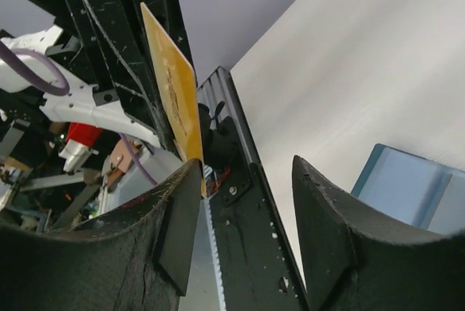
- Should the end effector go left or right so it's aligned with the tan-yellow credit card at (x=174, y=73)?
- Left.
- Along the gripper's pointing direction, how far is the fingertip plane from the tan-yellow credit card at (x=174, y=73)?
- 2.3 centimeters.
